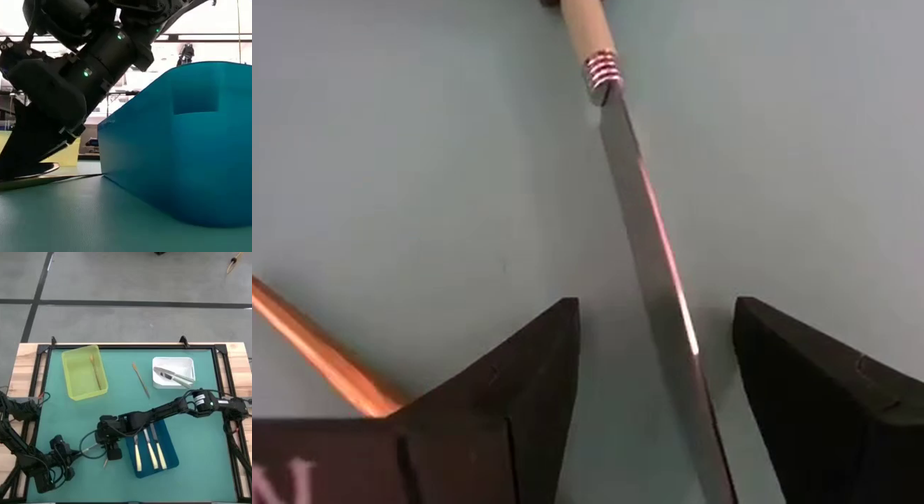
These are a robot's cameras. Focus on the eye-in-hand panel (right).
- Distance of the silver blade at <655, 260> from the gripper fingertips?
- Around 0.6 inches to the silver blade at <655, 260>.
